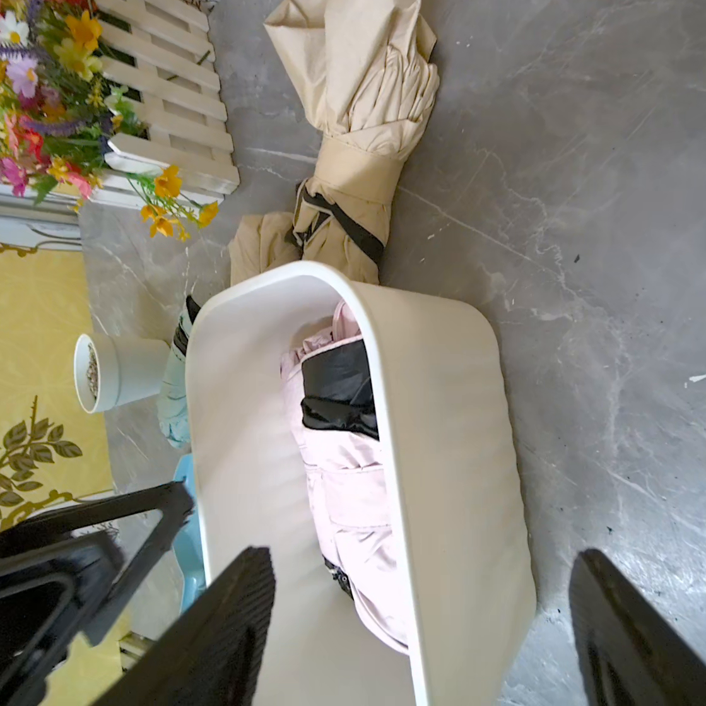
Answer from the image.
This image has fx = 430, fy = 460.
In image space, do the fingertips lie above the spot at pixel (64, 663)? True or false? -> True
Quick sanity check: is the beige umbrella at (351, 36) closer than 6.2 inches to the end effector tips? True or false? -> False
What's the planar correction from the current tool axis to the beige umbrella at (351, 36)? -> 1.5 inches left, 4.7 inches up
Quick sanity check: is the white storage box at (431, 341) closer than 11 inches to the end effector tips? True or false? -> True
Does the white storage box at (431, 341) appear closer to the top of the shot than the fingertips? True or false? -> True
